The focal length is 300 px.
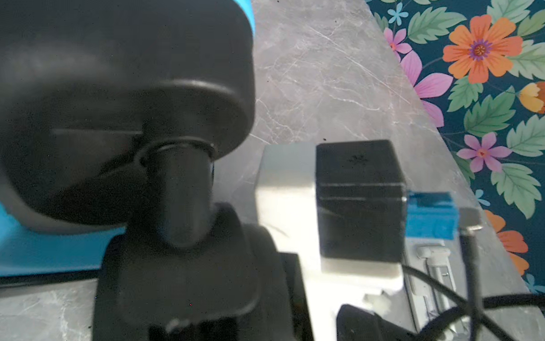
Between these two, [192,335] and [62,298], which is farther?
[62,298]

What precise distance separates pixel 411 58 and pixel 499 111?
5.24 inches

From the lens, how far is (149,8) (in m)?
0.06

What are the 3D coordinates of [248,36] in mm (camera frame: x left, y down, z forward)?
(6, -31, 74)

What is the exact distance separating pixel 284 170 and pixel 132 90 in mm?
64

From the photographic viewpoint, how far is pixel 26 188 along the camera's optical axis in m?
0.06

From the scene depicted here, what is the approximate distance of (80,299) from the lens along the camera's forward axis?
8.82 inches

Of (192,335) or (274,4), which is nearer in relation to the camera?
(192,335)

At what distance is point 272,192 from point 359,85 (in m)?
0.41

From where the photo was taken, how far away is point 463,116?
516mm

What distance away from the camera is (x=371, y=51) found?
51.7cm

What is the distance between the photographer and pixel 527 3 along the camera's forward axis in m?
0.44

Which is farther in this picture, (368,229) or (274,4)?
(274,4)

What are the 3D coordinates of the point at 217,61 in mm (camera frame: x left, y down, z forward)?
(12, -22, 64)

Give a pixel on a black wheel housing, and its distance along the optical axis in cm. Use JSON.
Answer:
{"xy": [100, 67], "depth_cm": 5.1}

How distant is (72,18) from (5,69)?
0.051 feet

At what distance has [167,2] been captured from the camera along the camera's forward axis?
61mm

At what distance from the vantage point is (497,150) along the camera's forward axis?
1.661 feet
